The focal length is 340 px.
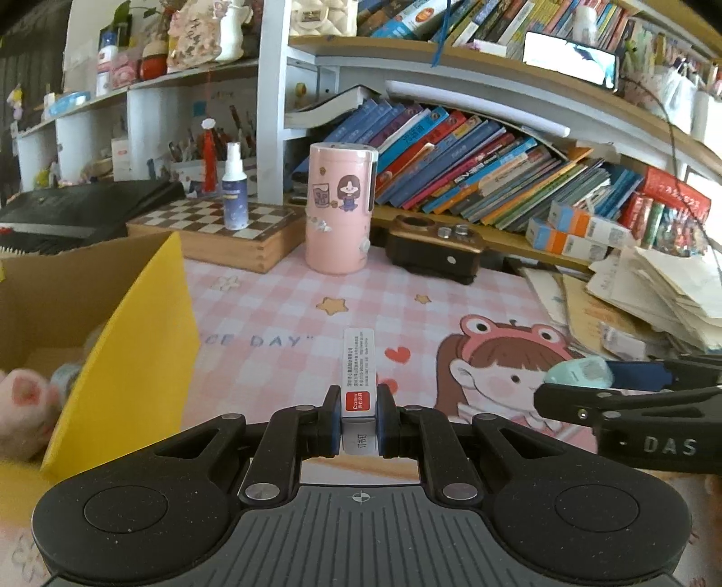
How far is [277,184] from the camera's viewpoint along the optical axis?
51.6 cm

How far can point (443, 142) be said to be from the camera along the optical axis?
1.642 feet

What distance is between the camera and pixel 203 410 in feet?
0.786

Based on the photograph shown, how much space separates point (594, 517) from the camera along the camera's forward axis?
1.69 inches

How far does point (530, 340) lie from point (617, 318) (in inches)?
7.37

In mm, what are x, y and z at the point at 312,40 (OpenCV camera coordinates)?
(-76, -407, 383)

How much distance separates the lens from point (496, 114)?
437 mm

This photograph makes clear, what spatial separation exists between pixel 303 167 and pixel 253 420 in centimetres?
46.5

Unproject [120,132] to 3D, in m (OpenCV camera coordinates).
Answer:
(-0.816, -0.600, 0.791)

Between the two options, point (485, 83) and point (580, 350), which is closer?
point (580, 350)

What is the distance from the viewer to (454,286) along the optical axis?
43.9 centimetres

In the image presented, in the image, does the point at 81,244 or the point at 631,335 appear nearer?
the point at 631,335

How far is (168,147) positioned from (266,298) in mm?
651

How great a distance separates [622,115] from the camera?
1.189ft

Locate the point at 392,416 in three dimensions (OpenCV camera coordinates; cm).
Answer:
(0.9, 3.3, 10.2)

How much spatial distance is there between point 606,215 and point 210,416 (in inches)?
26.37

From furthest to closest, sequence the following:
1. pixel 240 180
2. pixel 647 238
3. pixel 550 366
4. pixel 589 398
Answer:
pixel 647 238 > pixel 240 180 > pixel 550 366 > pixel 589 398

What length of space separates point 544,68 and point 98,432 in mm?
598

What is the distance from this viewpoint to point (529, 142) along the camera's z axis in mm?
453

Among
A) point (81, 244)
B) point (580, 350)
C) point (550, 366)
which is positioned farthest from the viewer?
point (81, 244)

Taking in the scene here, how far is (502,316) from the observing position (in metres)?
0.391

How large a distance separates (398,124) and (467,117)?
119 millimetres

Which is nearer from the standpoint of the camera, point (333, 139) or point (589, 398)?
point (589, 398)
